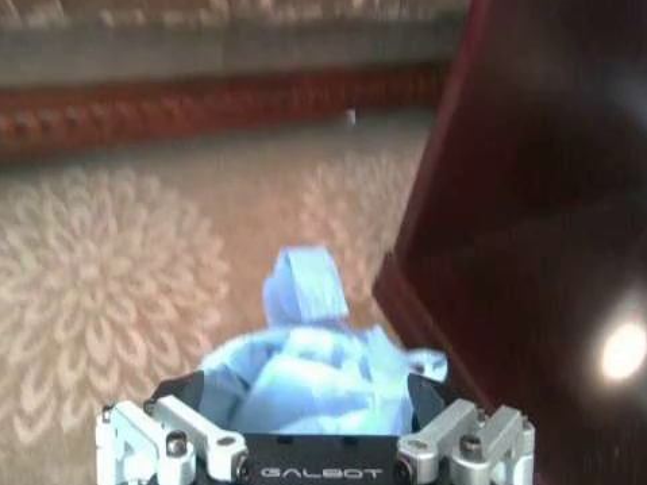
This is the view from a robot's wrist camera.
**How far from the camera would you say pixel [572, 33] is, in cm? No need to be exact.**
65 cm

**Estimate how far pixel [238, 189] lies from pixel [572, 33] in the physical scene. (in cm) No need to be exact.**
60 cm

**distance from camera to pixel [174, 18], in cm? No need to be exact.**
63 cm

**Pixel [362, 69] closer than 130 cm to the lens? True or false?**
True

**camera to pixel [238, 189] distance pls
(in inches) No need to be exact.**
35 in

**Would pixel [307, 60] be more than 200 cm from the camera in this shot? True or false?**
False

